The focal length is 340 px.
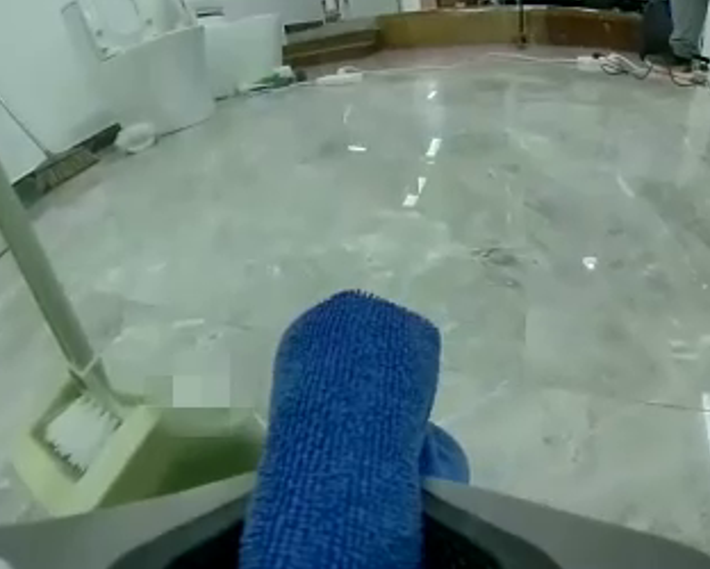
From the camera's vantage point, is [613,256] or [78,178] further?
[78,178]

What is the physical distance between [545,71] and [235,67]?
5.166 ft

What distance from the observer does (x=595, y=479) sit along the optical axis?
16.2cm

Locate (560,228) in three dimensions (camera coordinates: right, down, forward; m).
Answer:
(0.230, -0.064, 0.352)

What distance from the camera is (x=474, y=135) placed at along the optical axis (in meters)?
0.612

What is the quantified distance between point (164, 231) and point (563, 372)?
57.6 centimetres

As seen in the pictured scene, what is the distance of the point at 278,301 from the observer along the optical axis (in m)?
0.333

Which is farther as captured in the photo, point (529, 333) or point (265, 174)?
point (265, 174)

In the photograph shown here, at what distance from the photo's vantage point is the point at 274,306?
1.081ft

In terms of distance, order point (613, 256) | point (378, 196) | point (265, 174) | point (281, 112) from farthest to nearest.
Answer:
point (281, 112) → point (265, 174) → point (378, 196) → point (613, 256)

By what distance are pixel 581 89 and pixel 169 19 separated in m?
2.411

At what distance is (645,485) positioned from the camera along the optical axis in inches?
5.90

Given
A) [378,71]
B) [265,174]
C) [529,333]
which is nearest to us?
[529,333]

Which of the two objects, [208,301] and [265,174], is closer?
[208,301]

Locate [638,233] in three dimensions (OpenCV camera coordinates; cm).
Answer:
(32.0, -6.1, 32.6)

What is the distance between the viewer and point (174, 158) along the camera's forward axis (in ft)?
3.031

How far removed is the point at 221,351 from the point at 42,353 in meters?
0.276

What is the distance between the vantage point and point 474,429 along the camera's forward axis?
0.669ft

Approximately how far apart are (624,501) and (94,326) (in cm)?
52.5

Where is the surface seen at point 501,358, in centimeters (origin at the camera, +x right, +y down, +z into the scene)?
(11.0, 5.4, 24.1)

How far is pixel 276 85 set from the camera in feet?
5.478

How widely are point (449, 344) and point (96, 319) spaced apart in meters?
0.412

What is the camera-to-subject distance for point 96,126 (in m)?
1.543
